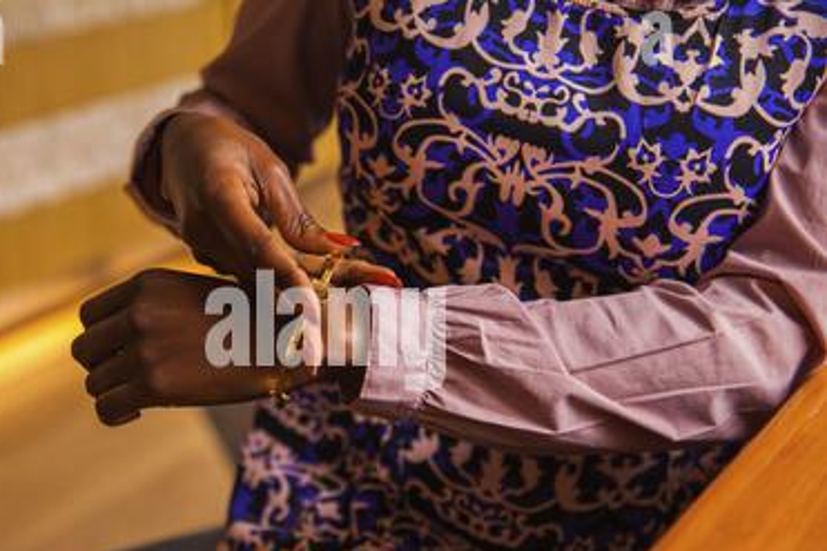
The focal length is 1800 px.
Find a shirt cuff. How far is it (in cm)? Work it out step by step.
Position in the image: (402, 351)
Edge pixels: (388, 416), (415, 291)
Apparent size = √((415 − 388)² + (416 − 291)²) = 128 px
Actual size ≈ 8.5 cm
Depth = focal length × actual size / apparent size = 1800 × 8.5 / 128 = 119.5 cm
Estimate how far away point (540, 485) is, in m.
1.413
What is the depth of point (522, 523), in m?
1.433
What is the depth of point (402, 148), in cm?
134.2
